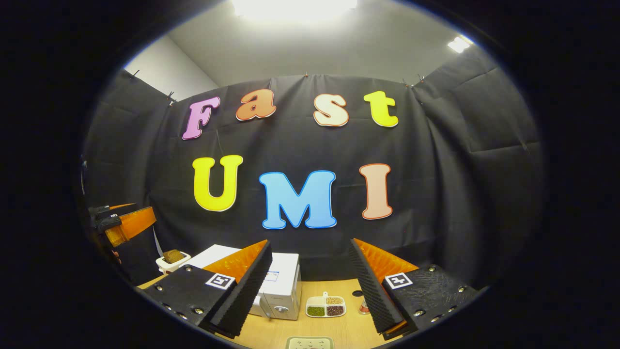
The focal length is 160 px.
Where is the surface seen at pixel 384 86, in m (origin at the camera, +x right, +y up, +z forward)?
(0.456, 0.640, 0.713)

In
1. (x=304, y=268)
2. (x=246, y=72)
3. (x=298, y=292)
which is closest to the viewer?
(x=298, y=292)

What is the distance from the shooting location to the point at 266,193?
0.666 m

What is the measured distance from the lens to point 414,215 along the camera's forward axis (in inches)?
24.96

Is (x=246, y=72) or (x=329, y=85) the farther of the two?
(x=246, y=72)

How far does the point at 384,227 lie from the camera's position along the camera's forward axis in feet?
2.114

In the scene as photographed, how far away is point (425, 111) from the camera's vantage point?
648 millimetres

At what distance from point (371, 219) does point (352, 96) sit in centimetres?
71.9

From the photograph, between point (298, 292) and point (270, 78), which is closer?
point (298, 292)

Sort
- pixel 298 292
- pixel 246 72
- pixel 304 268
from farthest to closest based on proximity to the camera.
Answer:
pixel 246 72
pixel 304 268
pixel 298 292

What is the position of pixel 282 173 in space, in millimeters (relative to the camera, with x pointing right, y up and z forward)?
(-126, 20, 672)

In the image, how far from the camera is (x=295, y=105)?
702mm

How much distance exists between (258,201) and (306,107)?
0.560 meters

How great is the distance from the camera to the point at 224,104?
698 mm

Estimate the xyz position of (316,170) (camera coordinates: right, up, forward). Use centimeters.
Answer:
(2.5, 3.6, 67.3)

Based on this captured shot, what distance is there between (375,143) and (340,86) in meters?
0.428

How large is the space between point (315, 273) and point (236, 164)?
2.362 ft

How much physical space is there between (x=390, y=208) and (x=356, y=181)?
228mm

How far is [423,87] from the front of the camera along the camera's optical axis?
0.598 meters

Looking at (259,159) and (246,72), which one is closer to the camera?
(259,159)

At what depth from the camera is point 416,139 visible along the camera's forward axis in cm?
66.5

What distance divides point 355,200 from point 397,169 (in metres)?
0.273

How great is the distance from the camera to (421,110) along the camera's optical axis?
0.663 metres
